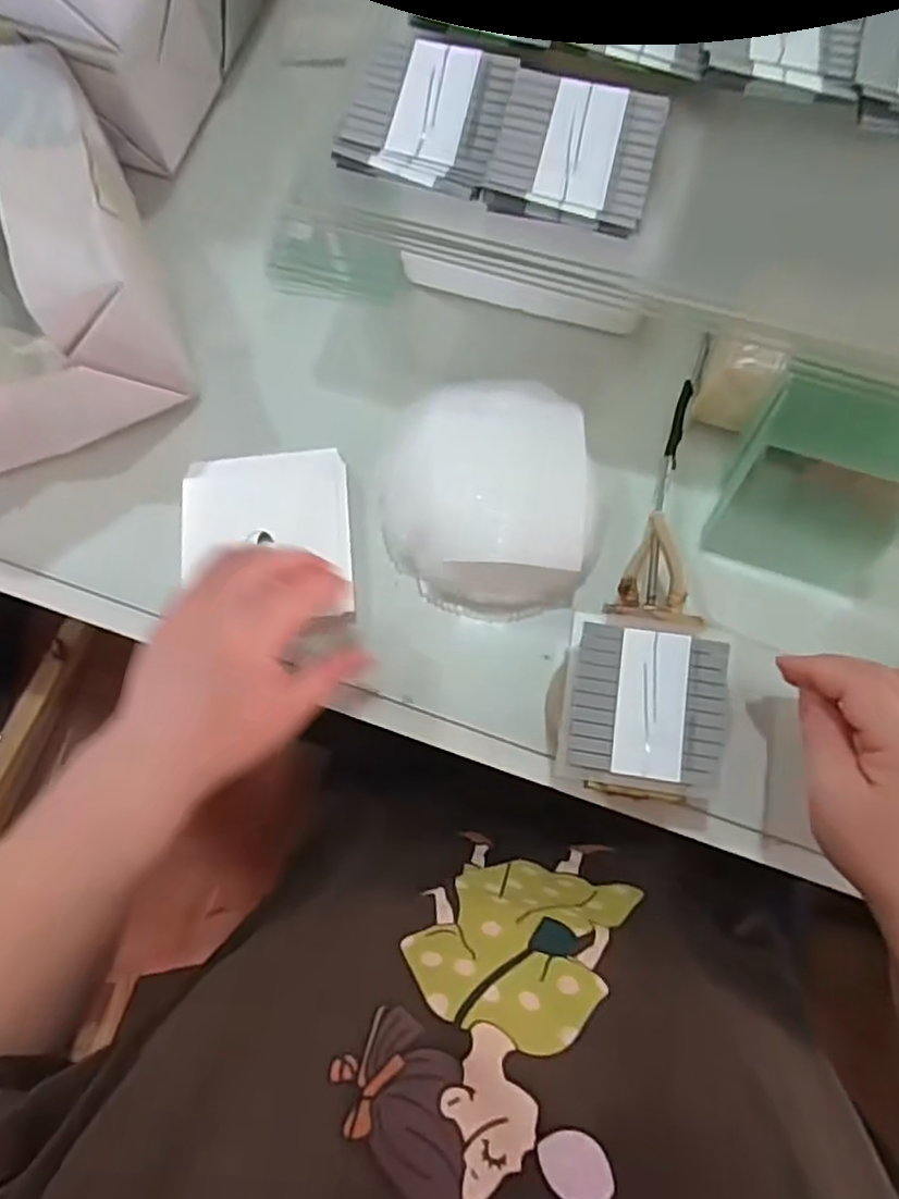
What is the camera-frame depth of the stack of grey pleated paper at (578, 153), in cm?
36.1
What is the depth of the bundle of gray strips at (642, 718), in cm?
37.7
